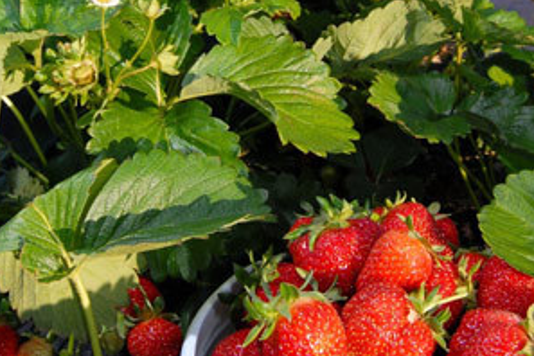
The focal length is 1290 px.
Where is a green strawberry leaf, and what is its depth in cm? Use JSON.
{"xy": [277, 90], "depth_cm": 57.5}
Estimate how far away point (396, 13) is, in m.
0.627
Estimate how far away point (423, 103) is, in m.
0.609
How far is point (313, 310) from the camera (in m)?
0.455
